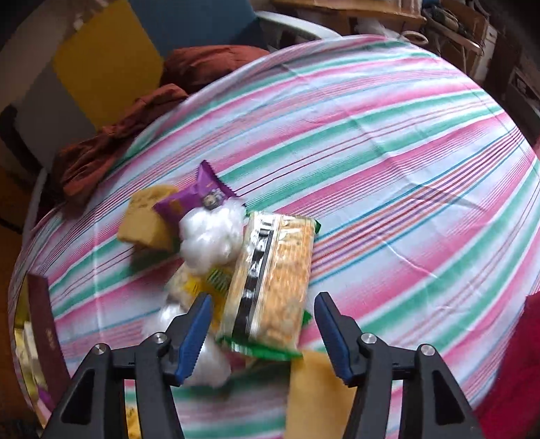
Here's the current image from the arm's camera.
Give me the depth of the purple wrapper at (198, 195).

~0.168m.

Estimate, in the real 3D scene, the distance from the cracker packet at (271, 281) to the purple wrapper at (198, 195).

~0.092m.

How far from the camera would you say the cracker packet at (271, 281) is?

~0.129m.

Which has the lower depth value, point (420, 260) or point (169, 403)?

Point (169, 403).

